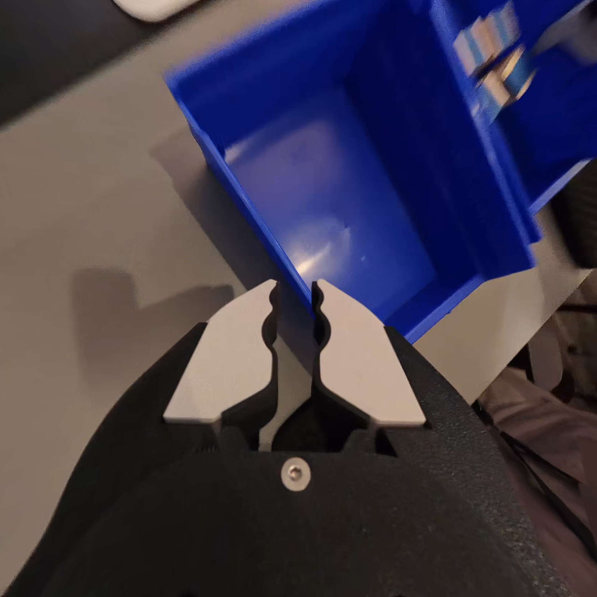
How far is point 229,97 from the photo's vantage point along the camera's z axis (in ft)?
0.638

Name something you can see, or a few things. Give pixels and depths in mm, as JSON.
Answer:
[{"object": "empty bin", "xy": [323, 194], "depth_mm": 289}, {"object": "table", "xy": [96, 209], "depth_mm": 230}]

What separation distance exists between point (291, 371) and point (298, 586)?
0.263 metres

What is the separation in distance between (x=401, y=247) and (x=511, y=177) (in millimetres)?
121

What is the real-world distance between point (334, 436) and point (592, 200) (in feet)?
1.731

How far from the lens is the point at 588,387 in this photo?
1.484 meters

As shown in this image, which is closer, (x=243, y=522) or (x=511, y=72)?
(x=243, y=522)

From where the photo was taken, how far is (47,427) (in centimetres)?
23.2

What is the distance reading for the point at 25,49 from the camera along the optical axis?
0.207 meters

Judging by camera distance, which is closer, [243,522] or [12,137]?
[243,522]

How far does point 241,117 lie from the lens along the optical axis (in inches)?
8.97

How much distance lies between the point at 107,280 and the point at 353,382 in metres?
0.260

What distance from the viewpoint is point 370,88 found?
0.266 m

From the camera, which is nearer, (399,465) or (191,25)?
(399,465)

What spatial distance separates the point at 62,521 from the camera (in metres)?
0.046

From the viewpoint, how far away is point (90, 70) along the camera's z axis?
0.723ft

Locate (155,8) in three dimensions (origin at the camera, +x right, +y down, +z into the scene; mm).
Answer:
(-129, -261, 225)

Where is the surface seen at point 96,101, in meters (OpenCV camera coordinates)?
(-0.180, -0.176, 0.224)
